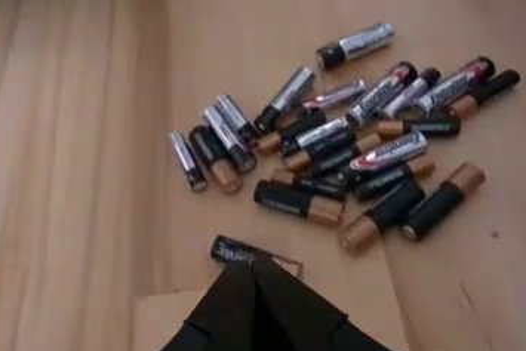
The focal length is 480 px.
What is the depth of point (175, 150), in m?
0.303
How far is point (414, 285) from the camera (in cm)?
23.3
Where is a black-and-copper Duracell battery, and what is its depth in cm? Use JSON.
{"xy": [467, 178], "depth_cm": 24.2}
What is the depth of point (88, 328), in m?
0.264
